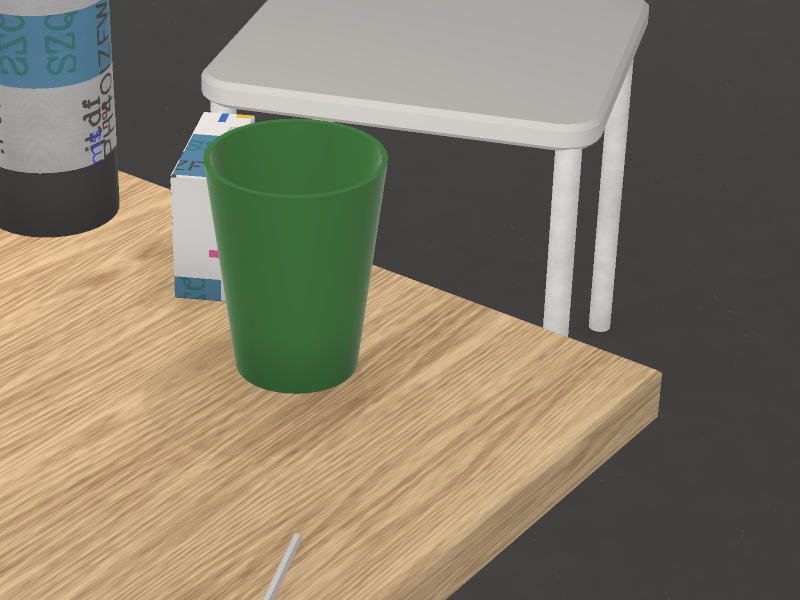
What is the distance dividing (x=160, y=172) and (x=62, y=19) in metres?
1.914

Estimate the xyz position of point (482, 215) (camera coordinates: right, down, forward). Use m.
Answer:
(0.120, -0.123, 2.836)

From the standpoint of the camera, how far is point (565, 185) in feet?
6.686

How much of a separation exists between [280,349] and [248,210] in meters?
0.078

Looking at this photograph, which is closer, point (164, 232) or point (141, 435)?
point (141, 435)

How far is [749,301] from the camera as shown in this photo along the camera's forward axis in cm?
263.1

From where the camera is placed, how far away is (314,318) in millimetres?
929

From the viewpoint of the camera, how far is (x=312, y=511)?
0.870 metres

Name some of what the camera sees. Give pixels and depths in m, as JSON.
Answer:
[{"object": "cup", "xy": [296, 246], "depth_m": 0.903}]

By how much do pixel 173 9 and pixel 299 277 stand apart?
105.75 inches

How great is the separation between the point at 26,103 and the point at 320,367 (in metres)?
0.237

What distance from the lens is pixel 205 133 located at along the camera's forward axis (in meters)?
1.044

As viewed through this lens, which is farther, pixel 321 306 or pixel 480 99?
pixel 480 99

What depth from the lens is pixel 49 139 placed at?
3.484 ft

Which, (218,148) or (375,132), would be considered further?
(375,132)

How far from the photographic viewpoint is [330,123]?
3.147 feet

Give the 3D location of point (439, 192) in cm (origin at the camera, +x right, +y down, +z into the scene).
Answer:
(5.9, -16.0, 289.9)

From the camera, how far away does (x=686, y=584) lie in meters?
2.088
